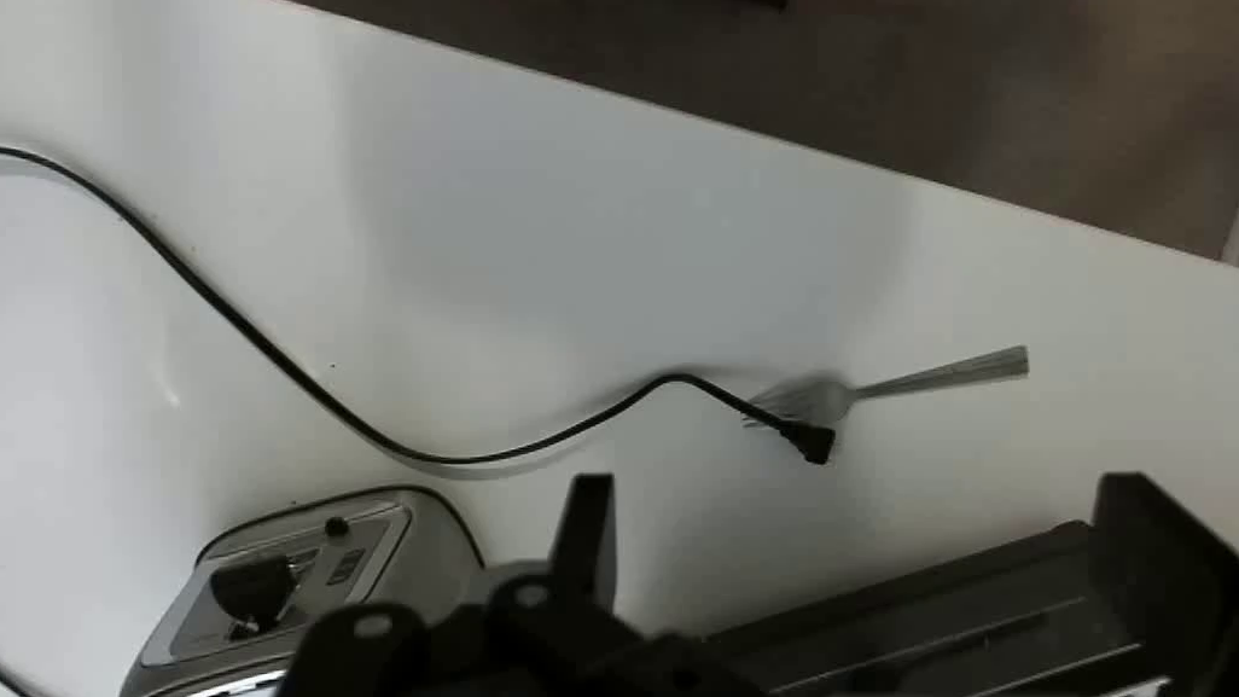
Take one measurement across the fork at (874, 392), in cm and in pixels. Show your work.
Real size ≈ 18.9 cm
Endpoints: (762, 409), (1028, 370)
Apparent size = sqrt((1028 - 762)^2 + (409 - 370)^2) = 269 px
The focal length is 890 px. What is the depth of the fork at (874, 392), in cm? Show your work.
Distance = focal length * real size / apparent size = 890 * 18.9 / 269 = 62.5 cm
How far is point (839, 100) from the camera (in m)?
1.363
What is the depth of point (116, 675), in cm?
60.2
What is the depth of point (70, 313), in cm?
53.9
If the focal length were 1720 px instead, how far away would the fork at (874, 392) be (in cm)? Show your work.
Distance = focal length * real size / apparent size = 1720 * 18.9 / 269 = 120.8 cm
